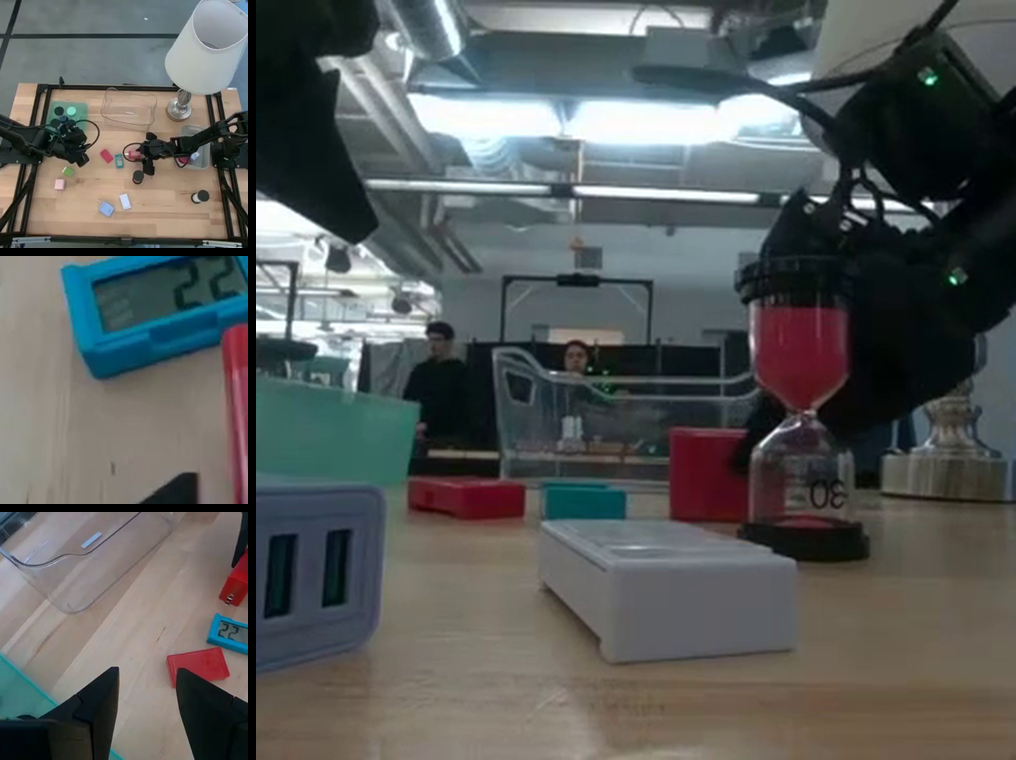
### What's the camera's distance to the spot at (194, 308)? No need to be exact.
It's about 0.15 m away.

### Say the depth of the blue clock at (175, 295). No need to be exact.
Estimated at 0.16 m.

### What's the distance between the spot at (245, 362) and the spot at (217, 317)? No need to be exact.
Somewhere around 0.05 m.

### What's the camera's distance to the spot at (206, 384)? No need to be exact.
0.15 m or so.

